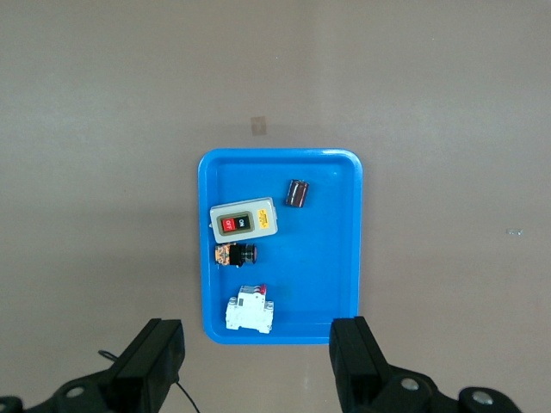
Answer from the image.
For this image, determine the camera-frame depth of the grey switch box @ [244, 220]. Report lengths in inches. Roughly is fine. Somewhere near 20 in.
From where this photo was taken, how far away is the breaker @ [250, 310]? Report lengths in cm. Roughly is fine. Roughly 55 cm from the viewpoint.
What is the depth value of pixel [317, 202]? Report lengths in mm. Pixel [317, 202] sits about 568 mm away.
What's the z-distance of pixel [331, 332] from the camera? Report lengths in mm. It's about 143 mm away.
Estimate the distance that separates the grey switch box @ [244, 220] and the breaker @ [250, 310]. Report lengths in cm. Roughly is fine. Looks like 16 cm.
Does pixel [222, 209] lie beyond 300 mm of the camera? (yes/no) Yes
